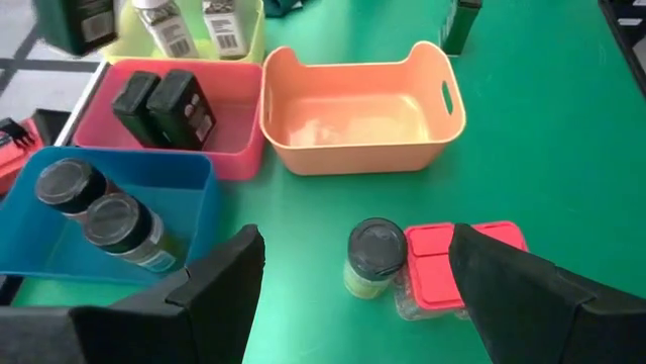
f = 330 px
the round jar at (376,257) side relative to gripper (left/right): right
fingertip-to-magenta blocks at (434,278) distance: 17 cm
the round jar at (376,257) approach depth from fingertips: 11 cm
